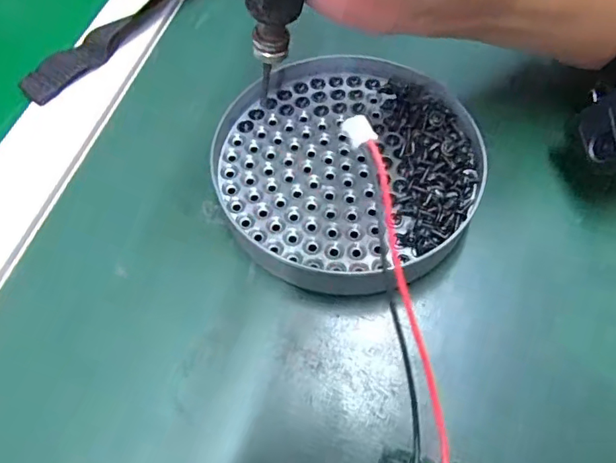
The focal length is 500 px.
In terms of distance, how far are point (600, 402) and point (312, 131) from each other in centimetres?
15.8

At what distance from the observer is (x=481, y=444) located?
6.92 inches

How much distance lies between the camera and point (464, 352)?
0.191 meters

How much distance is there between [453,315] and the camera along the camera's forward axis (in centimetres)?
19.7

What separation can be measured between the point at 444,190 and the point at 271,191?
73 mm

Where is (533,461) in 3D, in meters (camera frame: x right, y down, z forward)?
(0.078, 0.080, 0.173)

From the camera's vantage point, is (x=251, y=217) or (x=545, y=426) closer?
(x=545, y=426)

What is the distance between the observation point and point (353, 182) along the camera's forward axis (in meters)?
0.216

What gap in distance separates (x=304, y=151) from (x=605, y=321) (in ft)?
0.463

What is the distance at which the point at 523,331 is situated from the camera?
0.639 feet

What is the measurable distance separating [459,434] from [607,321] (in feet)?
0.248

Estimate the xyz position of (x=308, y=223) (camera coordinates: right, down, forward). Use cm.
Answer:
(0.0, -0.3, 20.8)

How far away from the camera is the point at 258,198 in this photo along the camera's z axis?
21.4cm

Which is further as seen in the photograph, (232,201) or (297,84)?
(297,84)

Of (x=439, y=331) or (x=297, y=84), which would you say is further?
(x=297, y=84)

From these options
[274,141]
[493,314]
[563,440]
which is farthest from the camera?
[274,141]

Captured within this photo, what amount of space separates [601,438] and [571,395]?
1.6 centimetres

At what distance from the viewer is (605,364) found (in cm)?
18.8

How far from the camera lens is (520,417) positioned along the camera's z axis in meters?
0.180

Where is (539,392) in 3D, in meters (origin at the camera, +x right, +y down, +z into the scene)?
(0.085, 0.059, 0.184)

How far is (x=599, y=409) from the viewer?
0.594ft

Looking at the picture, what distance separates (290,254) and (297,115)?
7.3 cm

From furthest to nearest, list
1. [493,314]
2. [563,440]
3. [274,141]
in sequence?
[274,141] > [493,314] > [563,440]
